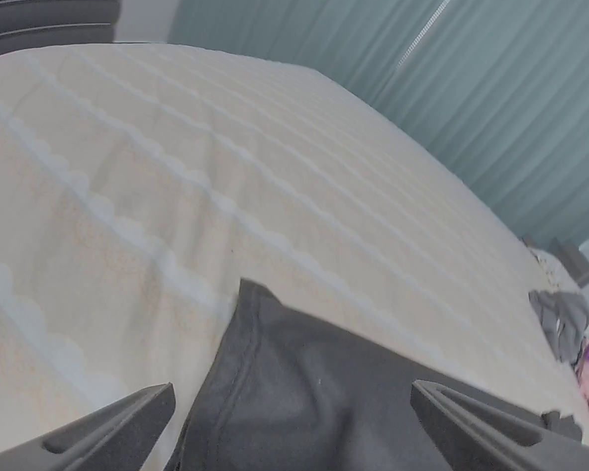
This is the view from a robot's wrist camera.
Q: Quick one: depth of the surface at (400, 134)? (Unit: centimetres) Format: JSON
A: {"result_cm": 97.7}
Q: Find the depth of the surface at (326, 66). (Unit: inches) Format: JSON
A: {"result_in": 57.6}
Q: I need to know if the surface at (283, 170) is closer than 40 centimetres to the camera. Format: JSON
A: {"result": true}
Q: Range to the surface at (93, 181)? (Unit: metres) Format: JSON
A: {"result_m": 0.155}
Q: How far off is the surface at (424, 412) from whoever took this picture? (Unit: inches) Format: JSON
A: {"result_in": 2.8}
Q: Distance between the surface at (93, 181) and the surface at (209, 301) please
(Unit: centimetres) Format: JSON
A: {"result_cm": 12.3}
